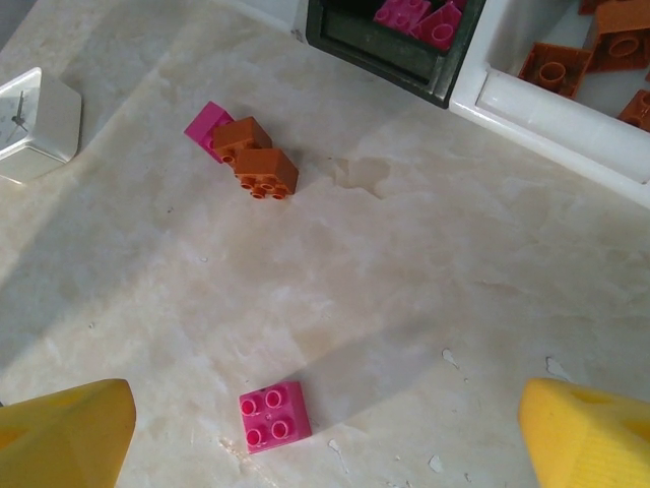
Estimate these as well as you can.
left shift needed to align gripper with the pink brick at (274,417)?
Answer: Yes
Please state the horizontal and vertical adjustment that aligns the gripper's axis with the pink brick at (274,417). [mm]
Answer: 28 millimeters left; 107 millimeters down
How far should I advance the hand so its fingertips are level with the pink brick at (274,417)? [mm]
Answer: 88 millimeters
